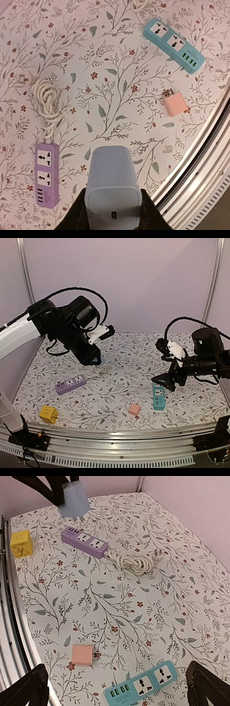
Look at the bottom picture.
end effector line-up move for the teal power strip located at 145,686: Right by 61mm, down by 210mm.
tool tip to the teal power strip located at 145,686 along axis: 118mm.
